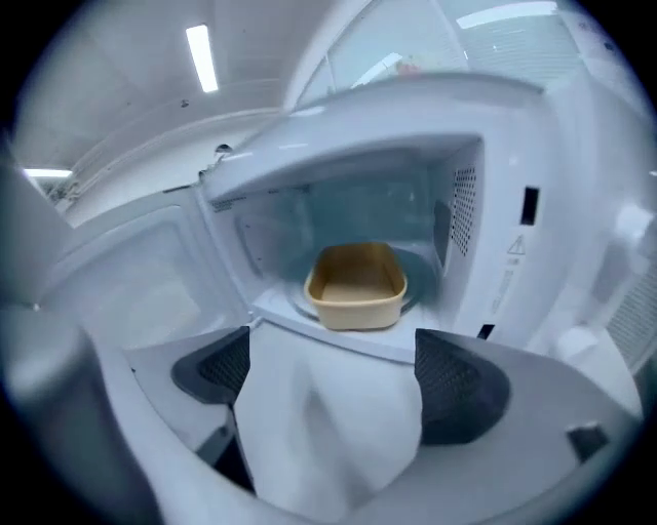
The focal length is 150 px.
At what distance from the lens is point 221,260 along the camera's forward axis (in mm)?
217

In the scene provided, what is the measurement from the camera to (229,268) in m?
0.23

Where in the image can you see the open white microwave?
[512, 256]

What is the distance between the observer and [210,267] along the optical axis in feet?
0.68

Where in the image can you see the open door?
[133, 277]

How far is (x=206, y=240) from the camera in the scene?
197mm

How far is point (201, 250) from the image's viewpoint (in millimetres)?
194

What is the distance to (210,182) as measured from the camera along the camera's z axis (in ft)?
0.54

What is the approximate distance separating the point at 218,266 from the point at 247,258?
5.2cm

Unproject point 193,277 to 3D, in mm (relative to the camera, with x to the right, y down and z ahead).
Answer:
(-208, 28, 192)

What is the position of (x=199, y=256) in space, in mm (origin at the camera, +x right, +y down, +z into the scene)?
(-195, -3, 194)

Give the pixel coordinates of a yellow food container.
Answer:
(357,284)

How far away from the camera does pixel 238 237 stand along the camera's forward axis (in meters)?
0.23

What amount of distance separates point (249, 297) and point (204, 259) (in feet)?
0.34

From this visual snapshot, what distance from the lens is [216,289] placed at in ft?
0.72
